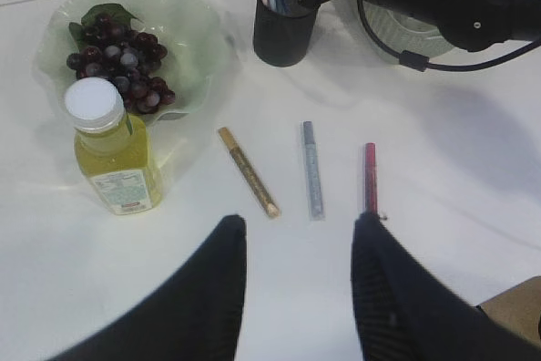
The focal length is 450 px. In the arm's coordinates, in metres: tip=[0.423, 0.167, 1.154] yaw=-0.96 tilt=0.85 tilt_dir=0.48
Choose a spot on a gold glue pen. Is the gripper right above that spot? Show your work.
Gold glue pen: at (238, 155)
Where the gripper would land: (237, 327)
Error right in the picture ≈ -0.011 m
Error up in the picture ≈ 0.191 m
Picture right, in the arm's axes = (cos(yaw), sin(yaw)) = (cos(-0.96), sin(-0.96)) = (0.574, -0.819)
Picture up, in the arm's axes = (-sin(yaw), cos(yaw)) = (0.819, 0.574)
Move = error right · picture right + error up · picture up = -0.011 · (0.574, -0.819) + 0.191 · (0.819, 0.574) = (0.150, 0.119) m
New position = tip + move = (0.423, 0.167) + (0.150, 0.119) = (0.573, 0.286) m
Length of the move = √(0.150² + 0.119²) = 0.191 m
Lined up (within 0.02 m)? 0.191 ≥ 0.02, so no
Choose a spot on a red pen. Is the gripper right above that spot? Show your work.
Red pen: at (371, 206)
Where the gripper would land: (237, 327)
Error right in the picture ≈ 0.151 m
Error up in the picture ≈ 0.134 m
Picture right, in the arm's axes = (cos(yaw), sin(yaw)) = (cos(-0.96), sin(-0.96)) = (0.574, -0.819)
Picture up, in the arm's axes = (-sin(yaw), cos(yaw)) = (0.819, 0.574)
Move = error right · picture right + error up · picture up = 0.151 · (0.574, -0.819) + 0.134 · (0.819, 0.574) = (0.196, -0.047) m
New position = tip + move = (0.423, 0.167) + (0.196, -0.047) = (0.619, 0.120) m
Length of the move = √(0.196² + (-0.047)²) = 0.202 m
Lined up (within 0.02 m)? 0.202 ≥ 0.02, so no
